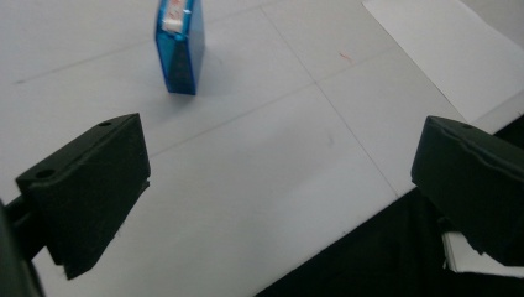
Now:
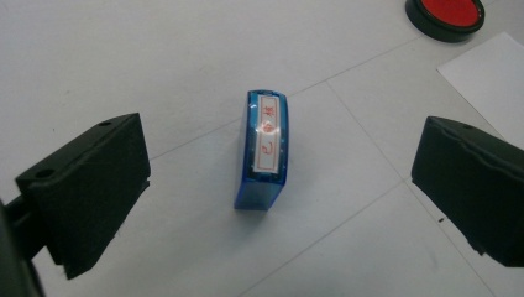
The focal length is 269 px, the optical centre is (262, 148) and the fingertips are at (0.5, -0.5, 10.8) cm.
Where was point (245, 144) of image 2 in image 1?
[159, 14]
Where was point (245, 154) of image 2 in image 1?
[158, 20]
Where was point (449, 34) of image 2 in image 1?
out of view
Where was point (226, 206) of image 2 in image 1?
[162, 90]
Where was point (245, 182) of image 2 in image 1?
[157, 40]
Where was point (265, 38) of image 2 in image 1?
out of view
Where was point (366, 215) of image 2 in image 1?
[278, 104]
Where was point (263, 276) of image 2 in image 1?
[186, 138]
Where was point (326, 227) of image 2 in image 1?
[243, 109]
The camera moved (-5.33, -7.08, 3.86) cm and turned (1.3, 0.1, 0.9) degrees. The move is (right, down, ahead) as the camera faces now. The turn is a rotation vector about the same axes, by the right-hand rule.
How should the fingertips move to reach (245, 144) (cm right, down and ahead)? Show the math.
In image 1: (159, 14)
Lens distortion: small
Without the rotation = (159, 14) rotated by (-1.3, -0.1, -0.9) degrees = (158, 23)
Shift in y = 23 − 144 = -121 px
Pixels from centre = 23 − 148 = -125 px
Depth = (focal length × move down − pixels from centre × move ahead) ÷ shift = (269 × (-7.08) − (-125) × 3.86) ÷ (-121) = (-1904.52 − (-482.5)) ÷ (-121) = -1422.02 ÷ (-121) = 11.8 cm
Right of the camera = (x − centre x) × depth ÷ focal length = (245 − 262) × 11.8 ÷ 269 = -0.7 cm
Down from the camera = (y − centre y) × depth ÷ focal length = (144 − 148) × 11.8 ÷ 269 = -0.2 cm
From the fingertips = (right, down, depth) − fingertips = (-0.7, -0.2, 11.8) − (0.5, -0.5, 10.8) = (-1.2, 0.3, 1.0) cm
Between the fingers? maybe
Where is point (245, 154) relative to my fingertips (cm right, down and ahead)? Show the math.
In image 1: (158, 20)
Lens distortion: small
Without the rotation = (158, 20) rotated by (-1.3, -0.1, -0.9) degrees = (157, 29)
Shift in y = 29 − 154 = -125 px
Pixels from centre = 29 − 148 = -119 px
Depth = (focal length × move down − pixels from centre × move ahead) ÷ shift = (269 × (-7.08) − (-119) × 3.86) ÷ (-125) = (-1904.52 − (-459.34)) ÷ (-125) = -1445.18 ÷ (-125) = 11.6 cm
Right of the camera = (x − centre x) × depth ÷ focal length = (245 − 262) × 11.6 ÷ 269 = -0.7 cm
Down from the camera = (y − centre y) × depth ÷ focal length = (154 − 148) × 11.6 ÷ 269 = 0.3 cm
From the fingertips = (right, down, depth) − fingertips = (-0.7, 0.3, 11.6) − (0.5, -0.5, 10.8) = (-1.2, 0.8, 0.8) cm
Between the fingers? yes
